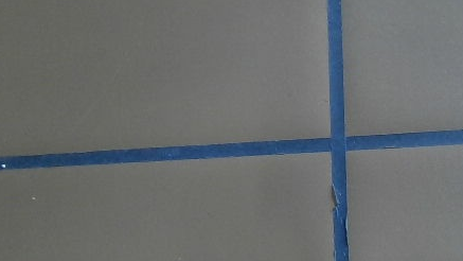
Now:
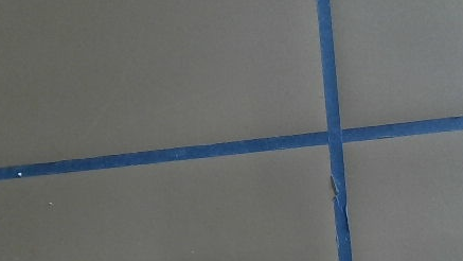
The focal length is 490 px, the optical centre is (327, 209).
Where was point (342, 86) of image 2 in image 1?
[349, 90]
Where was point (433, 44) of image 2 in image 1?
[449, 50]
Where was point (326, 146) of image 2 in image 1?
[329, 154]
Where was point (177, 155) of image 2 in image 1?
[170, 154]
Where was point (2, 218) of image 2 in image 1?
out of view
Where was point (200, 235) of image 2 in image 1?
[189, 240]
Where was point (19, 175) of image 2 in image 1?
[3, 167]
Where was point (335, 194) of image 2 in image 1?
[335, 205]
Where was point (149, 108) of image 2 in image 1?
[143, 103]
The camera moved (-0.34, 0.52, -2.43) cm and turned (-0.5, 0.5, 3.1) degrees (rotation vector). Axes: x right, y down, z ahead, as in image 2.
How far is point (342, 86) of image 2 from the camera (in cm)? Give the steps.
Match in image 1: (349, 90)
Lens distortion: small
Corrected for the turn = (349, 90) rotated by (0.5, -0.5, -3.1) degrees = (338, 85)
Disparity in x = 338 - 342 = -4 px, too small to triangulate
Estimated depth: about 36.9 cm
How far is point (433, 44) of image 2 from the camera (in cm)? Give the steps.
Match in image 1: (449, 50)
Lens distortion: small
Corrected for the turn = (449, 50) rotated by (0.5, -0.5, -3.1) degrees = (436, 39)
Disparity in y = 39 - 44 = -5 px, too small to triangulate
Estimated depth: about 36.4 cm
